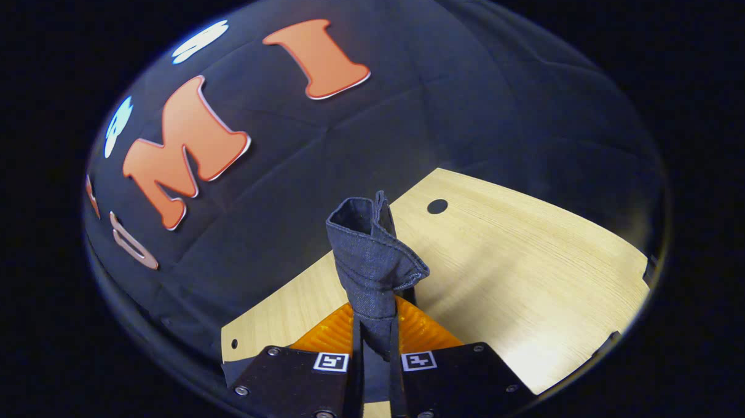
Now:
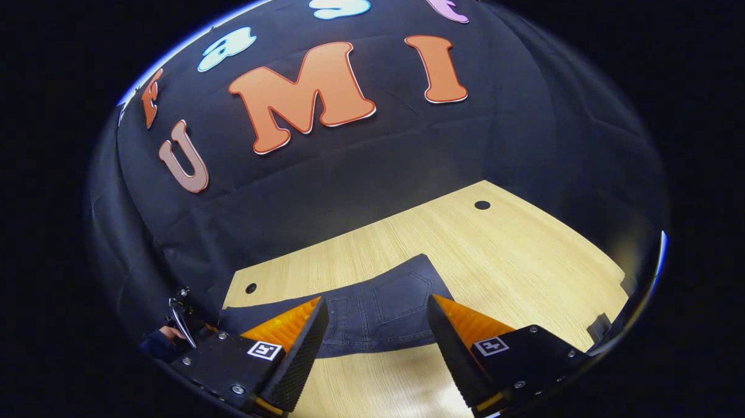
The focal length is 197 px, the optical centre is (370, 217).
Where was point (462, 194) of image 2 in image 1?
[411, 196]
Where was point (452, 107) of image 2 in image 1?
[353, 94]
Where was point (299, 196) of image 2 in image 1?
[227, 256]
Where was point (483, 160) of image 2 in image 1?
[427, 143]
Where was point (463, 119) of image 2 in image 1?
[376, 104]
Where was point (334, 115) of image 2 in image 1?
[210, 166]
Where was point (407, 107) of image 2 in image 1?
[291, 119]
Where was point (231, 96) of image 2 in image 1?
[127, 179]
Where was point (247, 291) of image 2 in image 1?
[232, 347]
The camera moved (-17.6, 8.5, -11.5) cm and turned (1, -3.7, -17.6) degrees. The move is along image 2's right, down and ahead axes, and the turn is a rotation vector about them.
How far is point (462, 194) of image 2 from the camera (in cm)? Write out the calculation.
Same point in image 1: (411, 196)
Lens distortion: too large to triangulate
Depth by eye ≈ 72.2 cm
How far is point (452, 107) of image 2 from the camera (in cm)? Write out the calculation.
Same point in image 1: (353, 94)
Lens distortion: too large to triangulate
Depth by eye ≈ 49.1 cm
